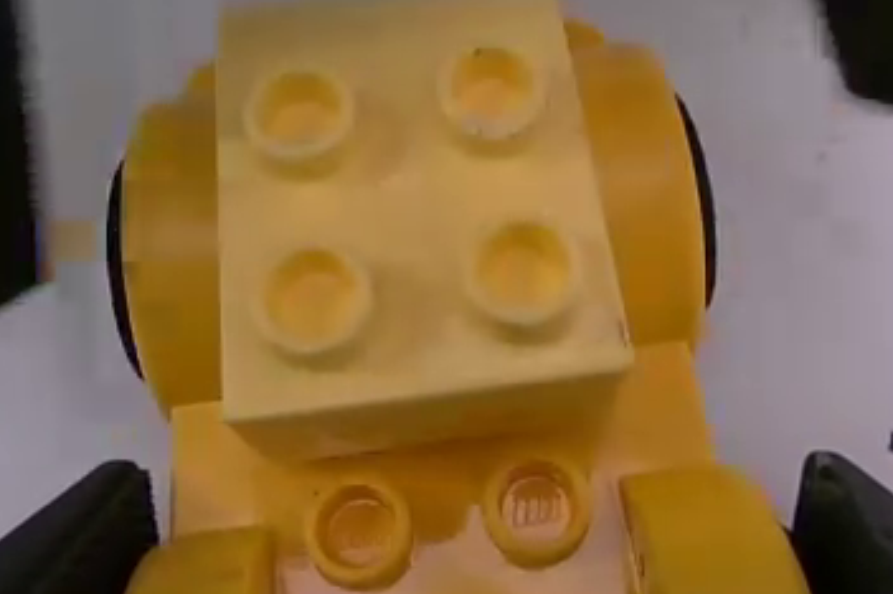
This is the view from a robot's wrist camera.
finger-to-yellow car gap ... 0.029 m
